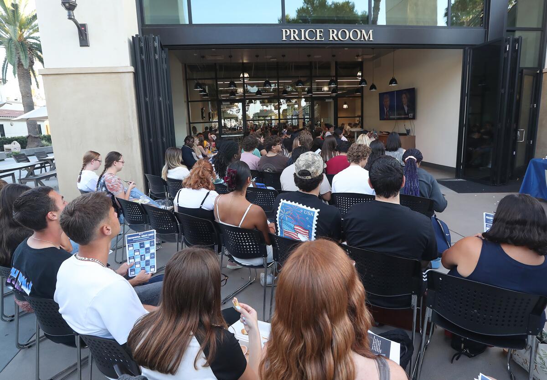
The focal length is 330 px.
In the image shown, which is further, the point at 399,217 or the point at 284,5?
the point at 284,5

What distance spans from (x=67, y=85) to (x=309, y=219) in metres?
5.72

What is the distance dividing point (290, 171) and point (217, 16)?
4.33 metres

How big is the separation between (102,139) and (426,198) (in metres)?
5.65

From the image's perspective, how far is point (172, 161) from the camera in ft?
16.5

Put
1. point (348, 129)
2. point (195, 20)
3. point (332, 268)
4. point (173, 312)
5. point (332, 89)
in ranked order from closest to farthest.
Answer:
point (332, 268) → point (173, 312) → point (195, 20) → point (348, 129) → point (332, 89)

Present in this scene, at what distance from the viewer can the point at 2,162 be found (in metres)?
15.1

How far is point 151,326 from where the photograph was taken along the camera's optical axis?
1.24 metres

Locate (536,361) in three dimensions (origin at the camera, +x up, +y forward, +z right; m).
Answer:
(-1.00, 1.92, 1.53)

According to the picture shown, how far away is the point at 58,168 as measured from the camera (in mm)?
6176

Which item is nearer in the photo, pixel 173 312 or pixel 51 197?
pixel 173 312

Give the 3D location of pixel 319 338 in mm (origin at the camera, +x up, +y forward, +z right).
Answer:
(-424, 945, 131)

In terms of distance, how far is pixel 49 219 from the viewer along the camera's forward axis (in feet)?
6.47

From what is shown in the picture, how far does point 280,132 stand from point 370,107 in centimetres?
392

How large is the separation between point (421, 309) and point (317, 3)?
21.5ft

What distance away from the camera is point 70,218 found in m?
1.70

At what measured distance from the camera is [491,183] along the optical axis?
736 cm

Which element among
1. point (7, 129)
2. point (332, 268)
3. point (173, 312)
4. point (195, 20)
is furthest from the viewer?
point (7, 129)

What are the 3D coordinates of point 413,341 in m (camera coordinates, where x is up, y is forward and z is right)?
(-1.02, 2.24, 0.95)

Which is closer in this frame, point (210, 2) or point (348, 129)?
point (210, 2)

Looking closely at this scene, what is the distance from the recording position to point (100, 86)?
6.04m

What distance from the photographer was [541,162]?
5.73 metres

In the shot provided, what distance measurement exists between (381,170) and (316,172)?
0.51 meters
